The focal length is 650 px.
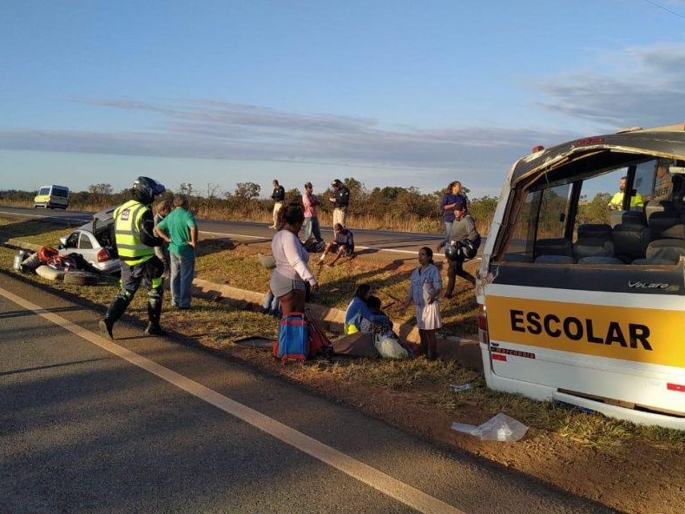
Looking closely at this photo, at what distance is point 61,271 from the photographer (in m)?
14.0

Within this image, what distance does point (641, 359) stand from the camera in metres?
4.61

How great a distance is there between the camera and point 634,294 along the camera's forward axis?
4.57 m

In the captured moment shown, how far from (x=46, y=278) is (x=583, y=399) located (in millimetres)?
12151

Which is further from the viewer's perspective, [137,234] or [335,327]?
[335,327]

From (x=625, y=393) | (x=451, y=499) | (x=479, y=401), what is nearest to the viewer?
(x=451, y=499)

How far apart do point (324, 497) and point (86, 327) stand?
565cm

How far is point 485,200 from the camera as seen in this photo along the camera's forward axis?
31954 millimetres

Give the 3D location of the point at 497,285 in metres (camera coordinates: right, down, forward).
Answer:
(1.32, 0.24, 5.54)

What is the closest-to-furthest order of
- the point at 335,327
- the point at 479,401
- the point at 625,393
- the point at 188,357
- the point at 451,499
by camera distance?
the point at 451,499, the point at 625,393, the point at 479,401, the point at 188,357, the point at 335,327

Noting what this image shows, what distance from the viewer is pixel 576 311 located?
4933 millimetres

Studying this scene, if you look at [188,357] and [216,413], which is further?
[188,357]

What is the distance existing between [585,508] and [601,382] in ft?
4.35

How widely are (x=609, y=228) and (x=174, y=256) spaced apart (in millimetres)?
7259

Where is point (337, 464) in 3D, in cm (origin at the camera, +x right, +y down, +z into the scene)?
(-3, 137, 430)

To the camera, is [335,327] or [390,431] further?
[335,327]

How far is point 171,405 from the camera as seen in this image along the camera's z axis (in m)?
5.46

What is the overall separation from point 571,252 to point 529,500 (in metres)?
2.35

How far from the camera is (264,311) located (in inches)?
417

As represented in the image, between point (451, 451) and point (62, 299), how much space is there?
7.98 metres

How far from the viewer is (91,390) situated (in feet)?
19.2

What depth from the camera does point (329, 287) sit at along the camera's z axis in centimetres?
1253

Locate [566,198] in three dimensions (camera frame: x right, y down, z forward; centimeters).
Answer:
(196, -51, 570)
